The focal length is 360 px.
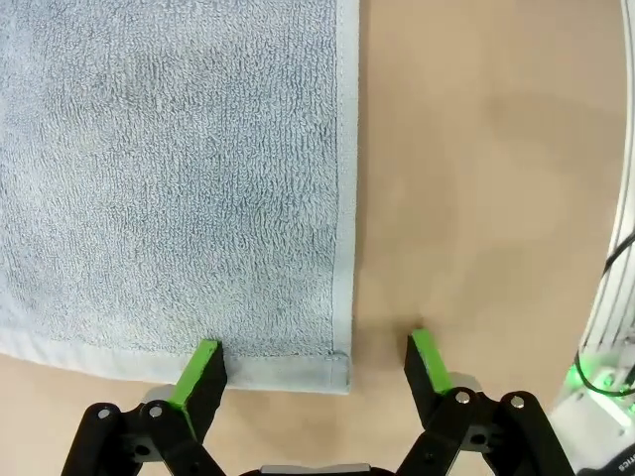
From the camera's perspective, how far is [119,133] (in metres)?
0.12

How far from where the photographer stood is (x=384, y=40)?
0.11 meters

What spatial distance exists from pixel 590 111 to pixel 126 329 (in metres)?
0.22

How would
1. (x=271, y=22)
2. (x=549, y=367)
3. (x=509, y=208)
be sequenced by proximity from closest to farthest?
(x=271, y=22), (x=509, y=208), (x=549, y=367)

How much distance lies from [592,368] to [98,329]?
46.7 cm

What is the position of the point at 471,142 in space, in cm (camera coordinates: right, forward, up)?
(5.7, 12.1, 3.7)

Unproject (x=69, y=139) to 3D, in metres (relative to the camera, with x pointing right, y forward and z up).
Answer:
(-0.097, 0.115, 0.041)

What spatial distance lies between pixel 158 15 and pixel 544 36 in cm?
15.0

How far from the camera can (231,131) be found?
0.12m

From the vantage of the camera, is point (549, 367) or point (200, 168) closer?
point (200, 168)

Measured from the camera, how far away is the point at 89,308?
0.14 metres

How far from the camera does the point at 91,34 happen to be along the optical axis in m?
0.10

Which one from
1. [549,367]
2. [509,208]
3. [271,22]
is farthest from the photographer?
[549,367]

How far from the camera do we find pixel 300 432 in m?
0.16

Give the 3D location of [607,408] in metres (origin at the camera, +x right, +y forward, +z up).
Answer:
(0.330, 0.280, -0.186)

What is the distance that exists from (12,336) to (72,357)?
4.5 cm

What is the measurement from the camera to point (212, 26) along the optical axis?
10.6 centimetres

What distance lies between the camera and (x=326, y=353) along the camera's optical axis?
0.474 ft

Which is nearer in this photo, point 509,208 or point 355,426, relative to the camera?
point 509,208

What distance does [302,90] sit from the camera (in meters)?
0.11

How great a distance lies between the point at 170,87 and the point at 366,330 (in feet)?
0.39

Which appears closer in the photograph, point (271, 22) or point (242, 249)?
point (271, 22)

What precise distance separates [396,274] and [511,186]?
0.06 m
